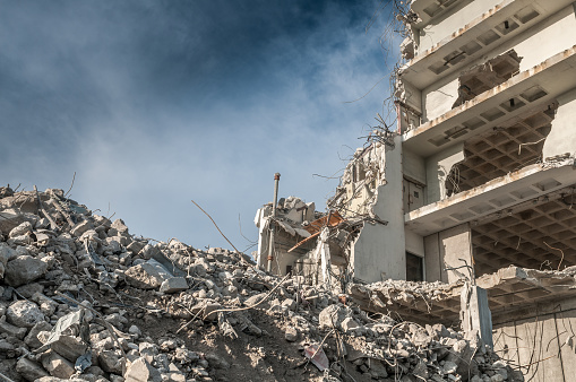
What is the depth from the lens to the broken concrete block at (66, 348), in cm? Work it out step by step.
Edge pixels: (59, 338), (83, 354)
Physical span across the view ≈ 28.6 cm
Span in the image = √((83 − 59)² + (354 − 338)²) = 29 px
Focal length ≈ 560 px
Depth = focal length × physical span ÷ span in the image = 560 × 28.6 ÷ 29 = 552.3 cm
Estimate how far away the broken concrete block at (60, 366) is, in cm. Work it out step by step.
Edge pixels: (42, 355), (72, 375)
Physical span across the view ≈ 34.3 cm
Span in the image = √((72 − 42)² + (375 − 355)²) = 36 px
Depth = focal length × physical span ÷ span in the image = 560 × 34.3 ÷ 36 = 533.6 cm
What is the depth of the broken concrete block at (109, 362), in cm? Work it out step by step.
Edge pixels: (98, 362), (123, 362)
Physical span across the view ≈ 24.7 cm
Span in the image = 123 − 98 = 25 px
Depth = focal length × physical span ÷ span in the image = 560 × 24.7 ÷ 25 = 553.3 cm
